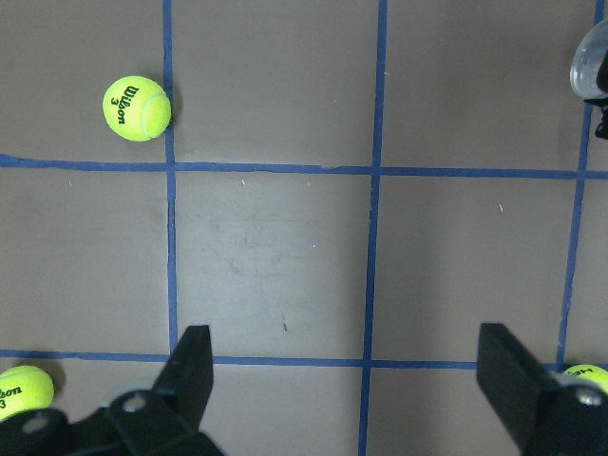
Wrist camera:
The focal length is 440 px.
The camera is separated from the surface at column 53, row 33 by 496 mm.
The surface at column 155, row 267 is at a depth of 536 mm.
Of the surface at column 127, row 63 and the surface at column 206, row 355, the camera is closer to the surface at column 206, row 355.
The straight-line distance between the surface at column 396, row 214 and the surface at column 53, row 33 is 440 mm.
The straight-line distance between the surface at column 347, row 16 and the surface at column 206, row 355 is 453 mm.
